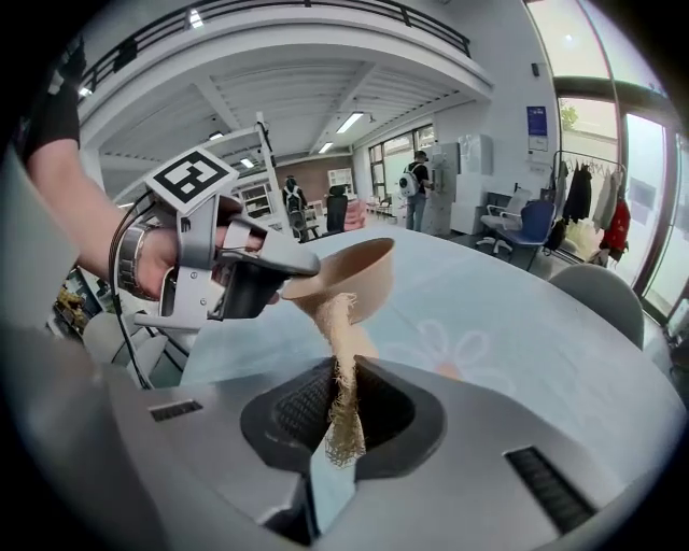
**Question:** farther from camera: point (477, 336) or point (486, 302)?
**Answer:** point (486, 302)

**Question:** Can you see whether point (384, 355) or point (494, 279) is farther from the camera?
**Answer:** point (494, 279)

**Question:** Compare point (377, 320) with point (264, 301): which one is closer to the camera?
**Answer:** point (264, 301)

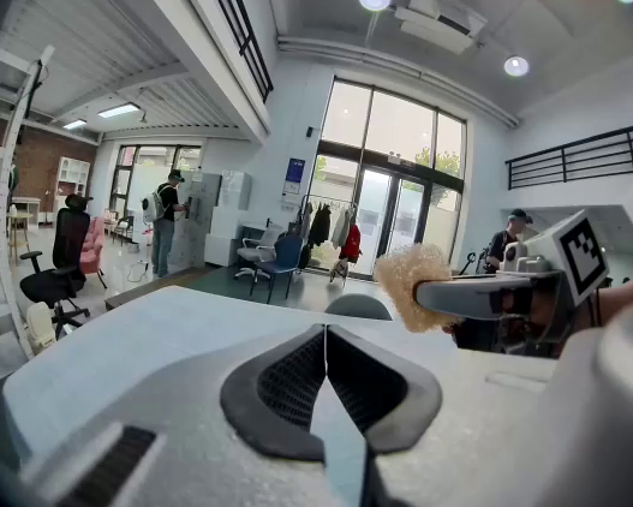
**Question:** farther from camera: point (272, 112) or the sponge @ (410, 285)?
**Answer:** point (272, 112)

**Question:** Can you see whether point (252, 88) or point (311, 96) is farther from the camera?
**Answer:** point (311, 96)

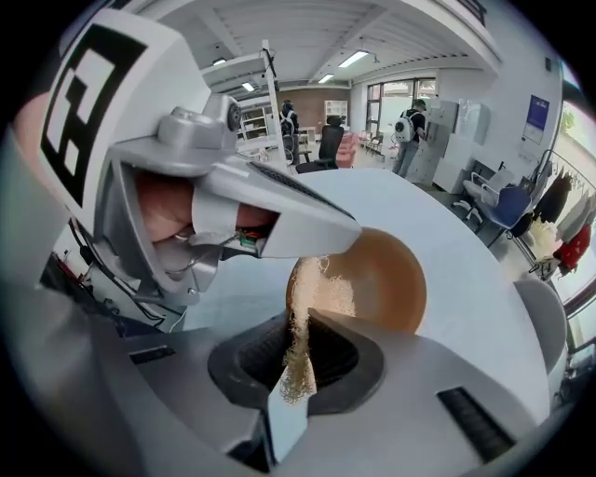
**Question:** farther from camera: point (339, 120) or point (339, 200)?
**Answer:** point (339, 120)

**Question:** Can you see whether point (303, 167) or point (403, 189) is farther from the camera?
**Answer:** point (303, 167)

